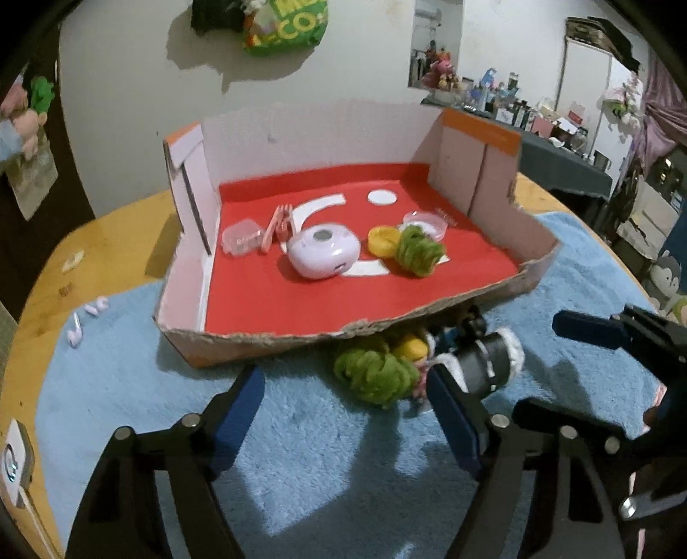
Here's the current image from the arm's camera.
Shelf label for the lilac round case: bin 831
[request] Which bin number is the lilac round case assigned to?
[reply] Bin 831
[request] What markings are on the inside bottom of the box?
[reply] It has white printed shapes, including curved bands and a round dot, on red.
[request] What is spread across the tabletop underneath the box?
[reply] A blue towel or cloth
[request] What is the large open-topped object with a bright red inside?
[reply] It is a cardboard box.
[request] From the camera, how far is the lilac round case located at [323, 252] in metres? Number only.
[reply] 0.177
[request] What is the true 3D distance from the pink clip located at [277, 228] to the green fuzzy scrunchie located at [419, 252] in metres? Number only.
[reply] 0.120
